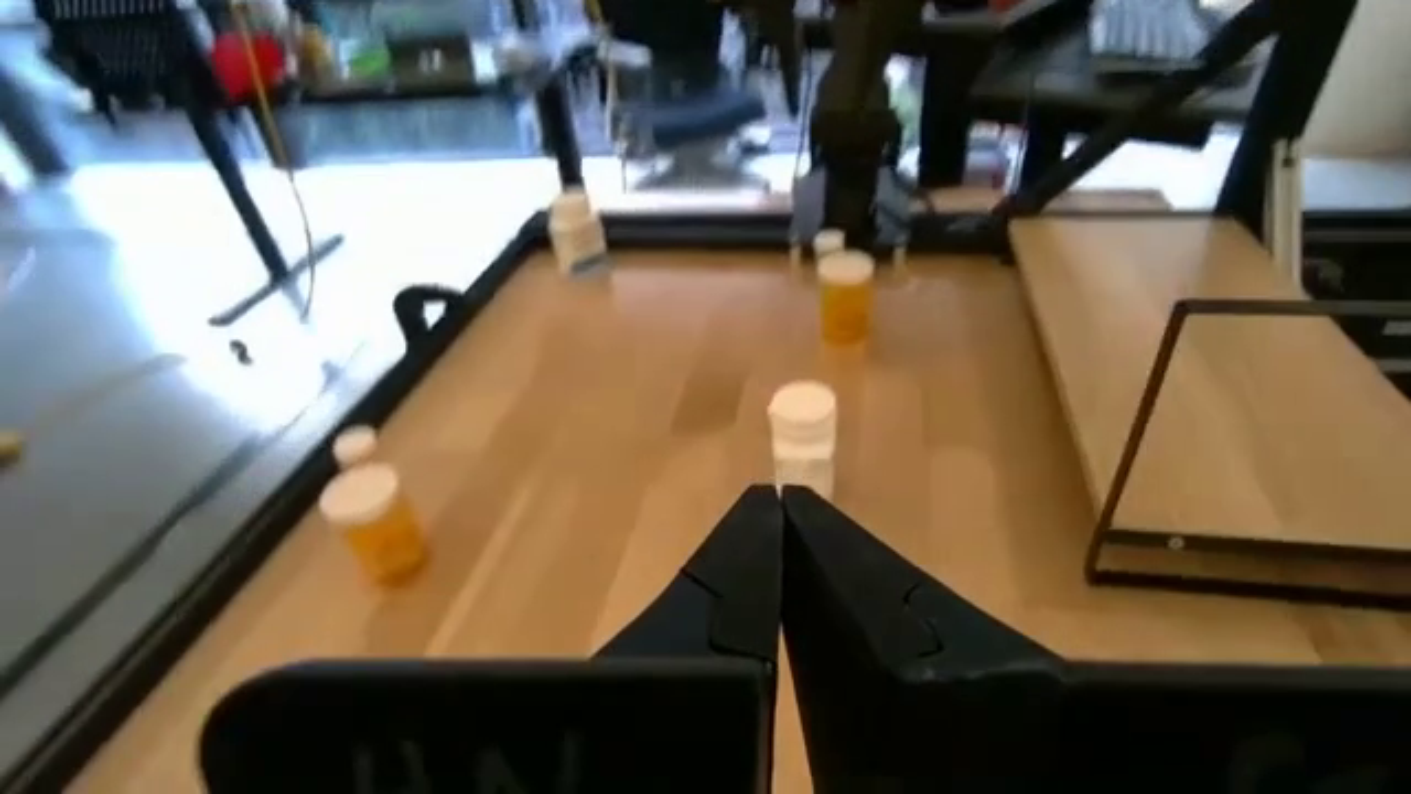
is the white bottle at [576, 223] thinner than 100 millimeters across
Yes.
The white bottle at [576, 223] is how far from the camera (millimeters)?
Looking through the camera, the white bottle at [576, 223] is about 733 millimeters away.
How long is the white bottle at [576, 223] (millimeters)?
The physical length of the white bottle at [576, 223] comes to roughly 83 millimeters.
